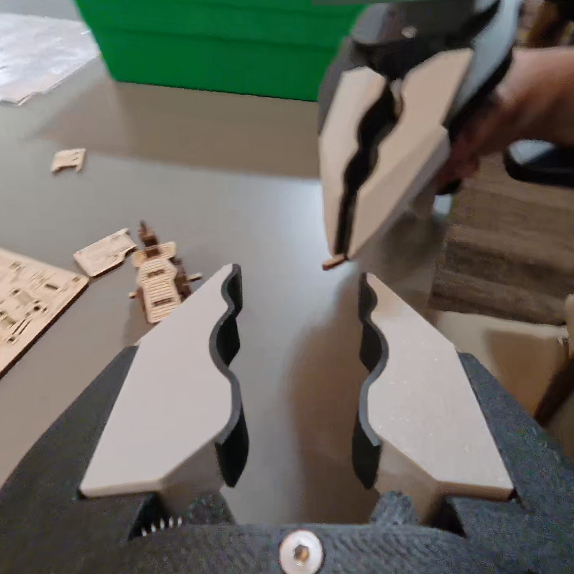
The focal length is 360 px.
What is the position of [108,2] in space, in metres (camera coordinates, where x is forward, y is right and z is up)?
(0.362, -0.163, 0.261)

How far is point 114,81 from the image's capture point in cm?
42.8

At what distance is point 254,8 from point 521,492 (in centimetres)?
39.6

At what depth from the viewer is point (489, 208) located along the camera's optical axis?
4.594 feet

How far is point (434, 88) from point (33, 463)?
18.4 centimetres

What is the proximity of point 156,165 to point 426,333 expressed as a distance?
0.293 m

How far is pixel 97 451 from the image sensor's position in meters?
0.068

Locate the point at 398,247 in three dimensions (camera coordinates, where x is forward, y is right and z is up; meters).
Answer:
(0.253, 0.079, 0.027)

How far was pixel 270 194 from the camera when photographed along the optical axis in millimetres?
293

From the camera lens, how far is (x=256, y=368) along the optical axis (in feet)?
0.645

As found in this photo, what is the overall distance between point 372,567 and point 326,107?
0.635 ft

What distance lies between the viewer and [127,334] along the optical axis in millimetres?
213

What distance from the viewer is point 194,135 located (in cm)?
35.1

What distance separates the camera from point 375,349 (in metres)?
0.100
